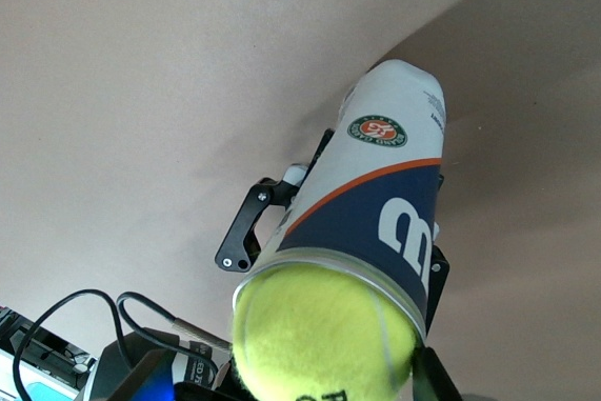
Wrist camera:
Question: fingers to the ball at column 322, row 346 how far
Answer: 3.8 cm

